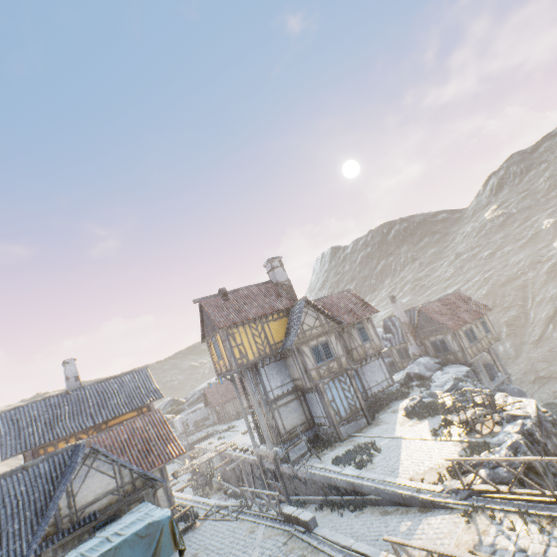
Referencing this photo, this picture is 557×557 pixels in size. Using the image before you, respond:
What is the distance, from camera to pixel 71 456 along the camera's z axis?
48.2 feet

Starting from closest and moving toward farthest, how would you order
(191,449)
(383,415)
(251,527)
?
1. (251,527)
2. (383,415)
3. (191,449)

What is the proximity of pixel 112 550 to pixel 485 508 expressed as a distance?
12037 millimetres

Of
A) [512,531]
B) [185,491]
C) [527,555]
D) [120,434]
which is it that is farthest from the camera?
[185,491]

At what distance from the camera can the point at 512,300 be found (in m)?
57.1

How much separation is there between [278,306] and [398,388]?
481 inches

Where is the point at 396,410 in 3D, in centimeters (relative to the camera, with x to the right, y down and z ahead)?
(866, 974, 2382)

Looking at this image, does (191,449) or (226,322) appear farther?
(191,449)

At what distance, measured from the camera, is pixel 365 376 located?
2639 cm

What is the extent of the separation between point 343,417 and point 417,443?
654cm

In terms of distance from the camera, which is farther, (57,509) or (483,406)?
(483,406)

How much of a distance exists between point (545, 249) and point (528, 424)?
68191 mm

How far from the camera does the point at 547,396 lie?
37411 mm

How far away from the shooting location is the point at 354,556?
10572 mm

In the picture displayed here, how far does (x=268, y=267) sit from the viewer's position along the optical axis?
28.9m

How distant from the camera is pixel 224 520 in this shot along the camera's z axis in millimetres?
16854

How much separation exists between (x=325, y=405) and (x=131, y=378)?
16.3 metres

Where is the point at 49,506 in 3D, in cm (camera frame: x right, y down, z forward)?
(-925, 923, 1301)

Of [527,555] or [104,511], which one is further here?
[104,511]

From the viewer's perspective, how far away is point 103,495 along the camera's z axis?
13702 mm

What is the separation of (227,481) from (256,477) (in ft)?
26.1

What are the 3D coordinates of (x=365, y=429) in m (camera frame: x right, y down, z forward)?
(5.94, 10.43, 22.19)

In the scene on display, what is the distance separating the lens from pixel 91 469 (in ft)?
45.3
